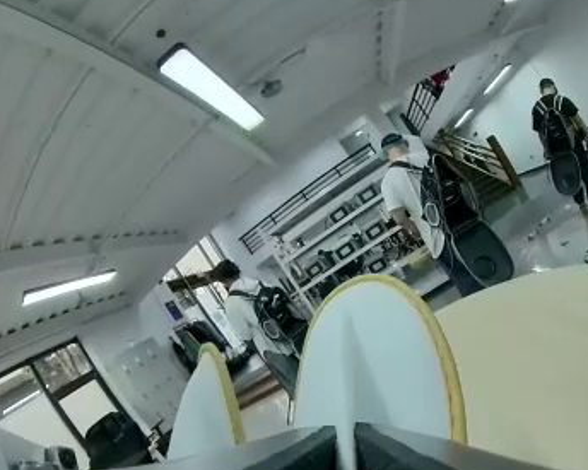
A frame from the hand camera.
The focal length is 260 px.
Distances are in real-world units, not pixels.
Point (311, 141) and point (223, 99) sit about two hundred five centimetres from each other.
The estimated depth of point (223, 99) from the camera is two hundred one centimetres.
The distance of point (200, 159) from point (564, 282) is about three hundred forty-four centimetres.
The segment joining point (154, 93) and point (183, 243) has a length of three hundred five centimetres.
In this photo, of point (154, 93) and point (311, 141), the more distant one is point (311, 141).
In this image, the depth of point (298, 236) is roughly three hundred ninety centimetres.
